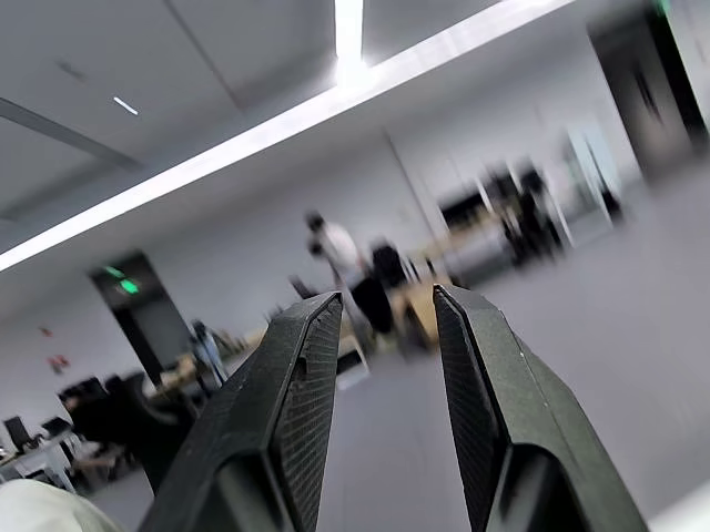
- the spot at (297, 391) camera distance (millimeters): 65
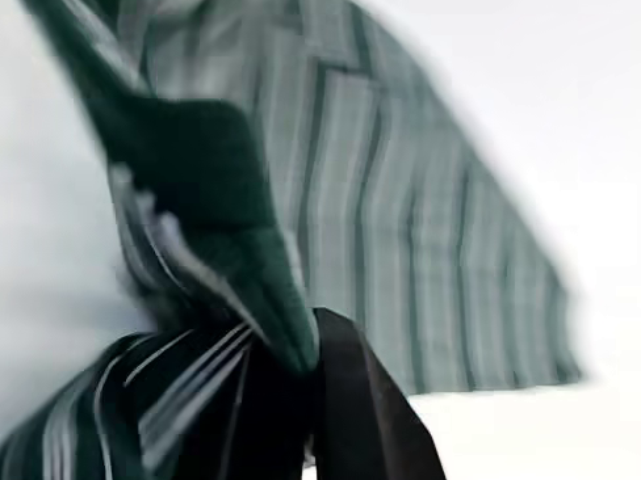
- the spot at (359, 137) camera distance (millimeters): 231
